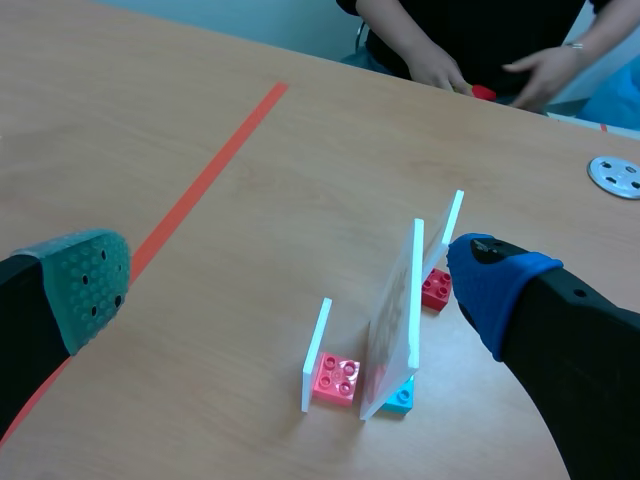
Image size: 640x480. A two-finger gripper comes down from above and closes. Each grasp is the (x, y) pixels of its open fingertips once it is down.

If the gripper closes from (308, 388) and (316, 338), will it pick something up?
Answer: No

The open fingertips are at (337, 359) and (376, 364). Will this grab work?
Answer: No

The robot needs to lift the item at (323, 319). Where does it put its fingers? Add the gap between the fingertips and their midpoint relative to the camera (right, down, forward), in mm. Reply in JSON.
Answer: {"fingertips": [[297, 345], [335, 356]], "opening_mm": 28, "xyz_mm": [-7, 80, 277]}

